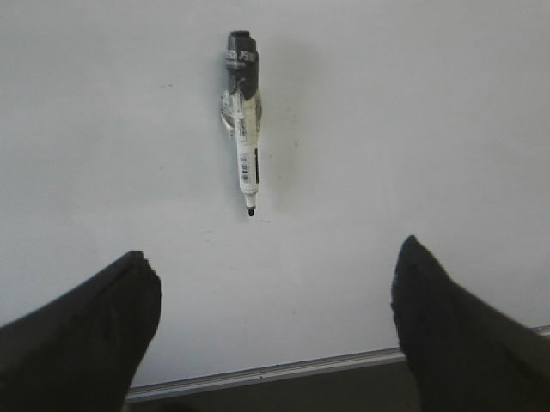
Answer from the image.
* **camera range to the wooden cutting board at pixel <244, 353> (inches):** No wooden cutting board in view
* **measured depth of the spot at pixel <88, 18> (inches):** 11
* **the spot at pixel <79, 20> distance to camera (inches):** 11
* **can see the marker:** Yes
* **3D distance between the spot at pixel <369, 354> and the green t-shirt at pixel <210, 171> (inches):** No green t-shirt in this image
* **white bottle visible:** No
